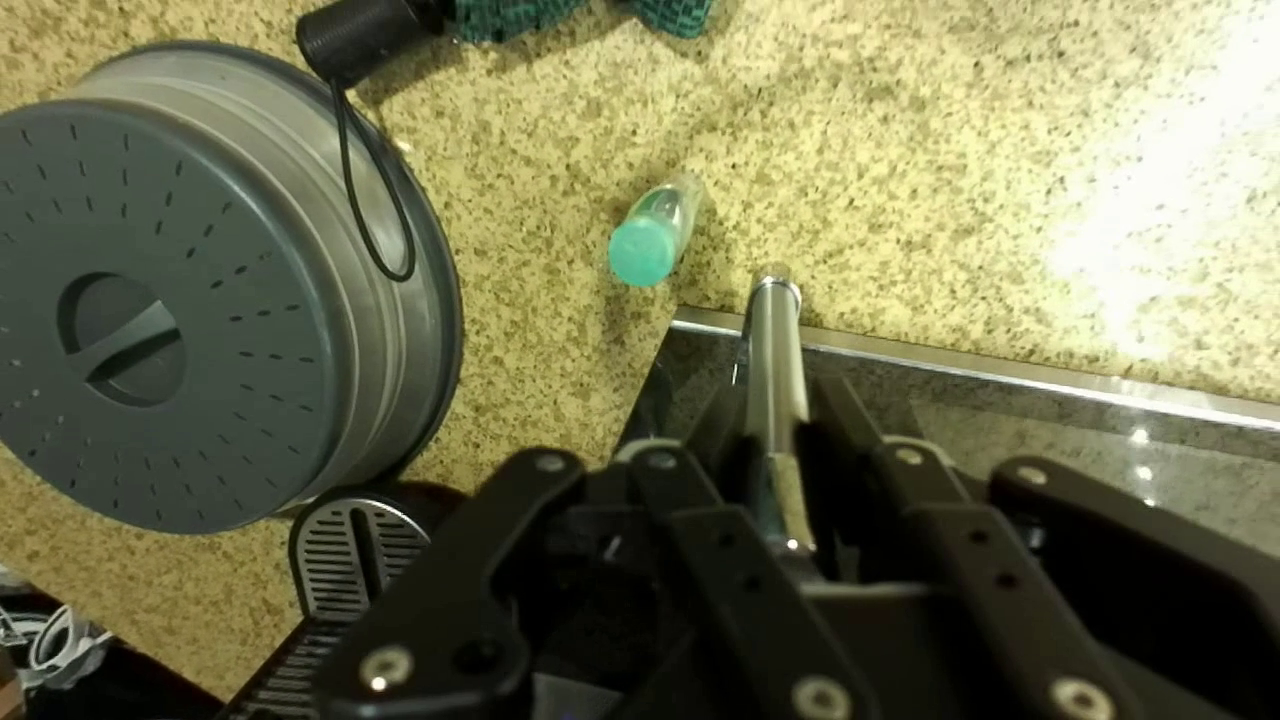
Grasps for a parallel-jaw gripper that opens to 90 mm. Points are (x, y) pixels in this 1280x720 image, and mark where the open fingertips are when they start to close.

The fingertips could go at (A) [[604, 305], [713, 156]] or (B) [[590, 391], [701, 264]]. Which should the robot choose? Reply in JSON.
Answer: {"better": "A", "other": "slips"}

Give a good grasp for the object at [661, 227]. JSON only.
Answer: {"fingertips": [[599, 223], [714, 236]]}

